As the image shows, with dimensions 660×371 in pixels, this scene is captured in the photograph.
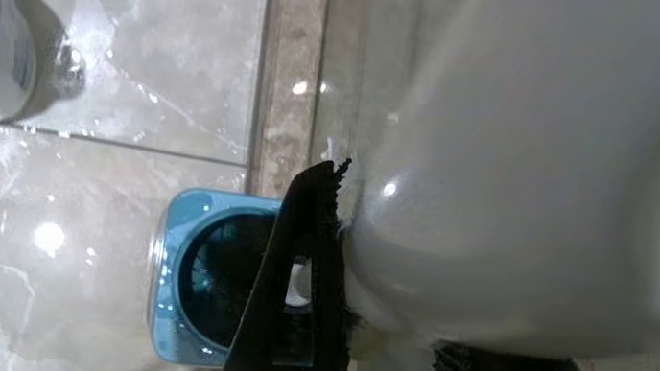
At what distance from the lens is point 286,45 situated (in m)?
0.507

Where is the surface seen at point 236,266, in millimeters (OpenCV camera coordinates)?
(-54, 47, 355)

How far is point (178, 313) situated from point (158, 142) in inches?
8.68

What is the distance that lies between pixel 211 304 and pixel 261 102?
0.713 ft

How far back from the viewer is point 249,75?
54.9cm

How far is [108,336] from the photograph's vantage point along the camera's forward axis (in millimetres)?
500

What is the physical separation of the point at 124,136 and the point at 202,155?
0.066m

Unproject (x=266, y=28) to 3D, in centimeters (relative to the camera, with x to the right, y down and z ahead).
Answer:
(-5.6, -13.5, 54.3)

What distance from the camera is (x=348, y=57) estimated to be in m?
0.528

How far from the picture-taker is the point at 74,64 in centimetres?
51.0

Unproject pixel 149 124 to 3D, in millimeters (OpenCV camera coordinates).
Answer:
(-153, -52, 523)

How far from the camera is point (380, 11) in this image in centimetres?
55.4

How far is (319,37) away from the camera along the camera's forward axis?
0.515m

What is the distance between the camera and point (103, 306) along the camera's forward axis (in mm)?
500

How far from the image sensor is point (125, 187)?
513 mm

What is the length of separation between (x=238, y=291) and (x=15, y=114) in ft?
0.878

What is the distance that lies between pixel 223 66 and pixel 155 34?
6.2 cm

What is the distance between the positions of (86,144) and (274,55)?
17.0cm
